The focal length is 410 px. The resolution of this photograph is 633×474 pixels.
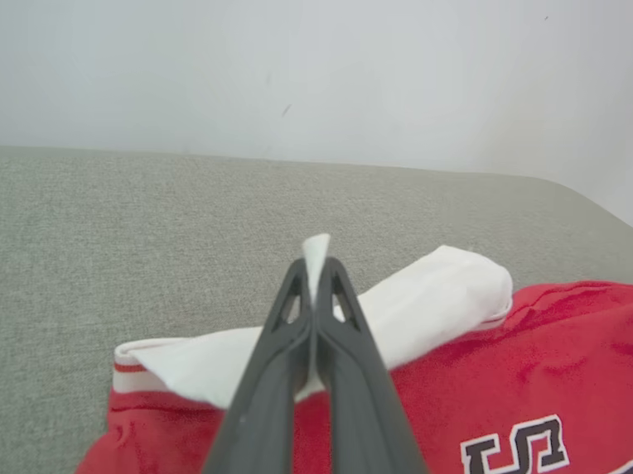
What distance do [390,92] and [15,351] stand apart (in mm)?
543

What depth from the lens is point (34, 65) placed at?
378 mm

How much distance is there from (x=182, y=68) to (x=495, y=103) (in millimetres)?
499

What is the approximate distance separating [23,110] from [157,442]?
410 millimetres

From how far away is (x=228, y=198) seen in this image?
0.293m

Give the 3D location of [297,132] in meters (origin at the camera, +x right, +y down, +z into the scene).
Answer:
(-0.028, -0.143, 0.558)

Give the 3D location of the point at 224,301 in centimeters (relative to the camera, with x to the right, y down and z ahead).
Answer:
(-4.8, 3.3, 20.8)

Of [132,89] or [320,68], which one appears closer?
[132,89]

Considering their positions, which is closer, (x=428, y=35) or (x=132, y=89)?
(x=132, y=89)

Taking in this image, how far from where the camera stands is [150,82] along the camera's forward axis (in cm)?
43.5

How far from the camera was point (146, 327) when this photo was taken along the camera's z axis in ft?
0.592

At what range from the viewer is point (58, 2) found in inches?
14.09

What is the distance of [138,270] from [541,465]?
210 millimetres

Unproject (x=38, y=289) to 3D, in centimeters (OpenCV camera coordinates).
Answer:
(-12.6, 2.4, 17.8)

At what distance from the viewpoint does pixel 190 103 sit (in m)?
0.470

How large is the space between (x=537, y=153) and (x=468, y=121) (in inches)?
8.04

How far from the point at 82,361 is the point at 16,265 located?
6.6 cm

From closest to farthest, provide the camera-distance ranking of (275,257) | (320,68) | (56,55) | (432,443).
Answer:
(432,443)
(275,257)
(56,55)
(320,68)

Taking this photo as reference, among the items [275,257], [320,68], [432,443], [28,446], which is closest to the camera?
[28,446]

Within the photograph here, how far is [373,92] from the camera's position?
569 millimetres

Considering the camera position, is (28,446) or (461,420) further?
(461,420)

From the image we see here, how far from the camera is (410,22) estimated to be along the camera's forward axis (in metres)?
0.530

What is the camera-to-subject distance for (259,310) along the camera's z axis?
21.1 centimetres
